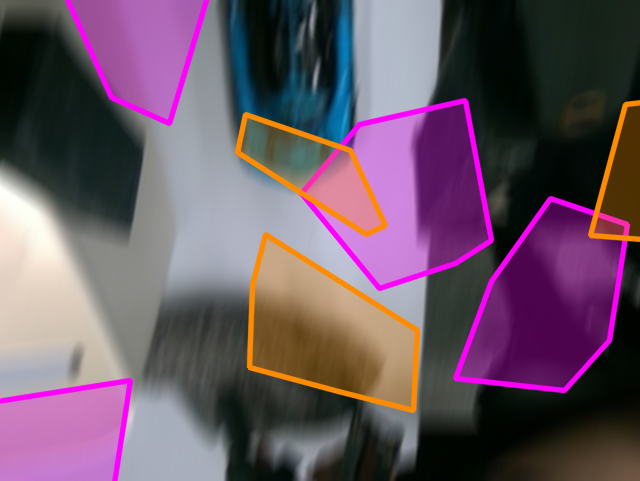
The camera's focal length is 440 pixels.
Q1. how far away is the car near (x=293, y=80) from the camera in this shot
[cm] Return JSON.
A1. {"answer_cm": 22.1}

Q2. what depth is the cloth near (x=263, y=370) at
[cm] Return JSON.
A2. {"answer_cm": 30.5}

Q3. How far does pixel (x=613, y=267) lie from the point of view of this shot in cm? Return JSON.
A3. {"answer_cm": 125.3}

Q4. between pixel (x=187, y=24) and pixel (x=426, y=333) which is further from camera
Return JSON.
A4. {"answer": "pixel (x=426, y=333)"}

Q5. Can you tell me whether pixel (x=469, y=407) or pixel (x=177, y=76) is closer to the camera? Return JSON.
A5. {"answer": "pixel (x=177, y=76)"}

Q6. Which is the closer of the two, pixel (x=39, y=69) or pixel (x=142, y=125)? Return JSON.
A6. {"answer": "pixel (x=39, y=69)"}

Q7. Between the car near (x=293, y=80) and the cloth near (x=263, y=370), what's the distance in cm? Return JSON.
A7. {"answer_cm": 19.3}

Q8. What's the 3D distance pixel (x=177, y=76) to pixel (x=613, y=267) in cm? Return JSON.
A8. {"answer_cm": 138.4}

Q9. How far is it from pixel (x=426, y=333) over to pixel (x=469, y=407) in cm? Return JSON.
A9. {"answer_cm": 44.1}

